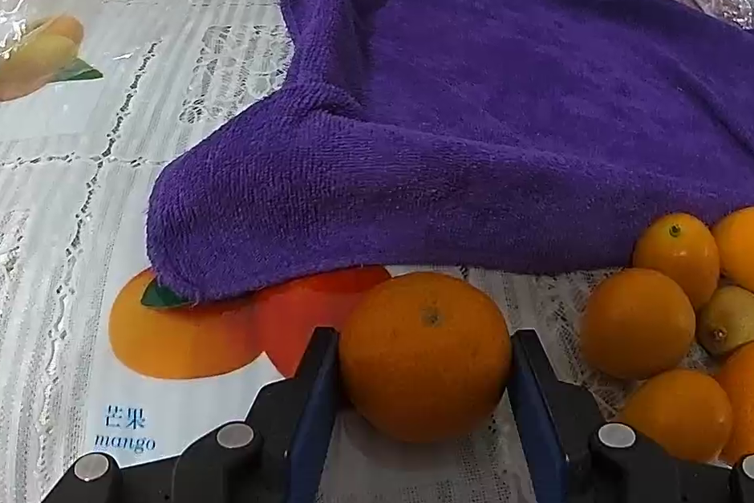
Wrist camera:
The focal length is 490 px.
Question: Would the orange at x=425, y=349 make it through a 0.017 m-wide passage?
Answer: Nope.

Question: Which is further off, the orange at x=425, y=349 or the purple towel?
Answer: The purple towel.

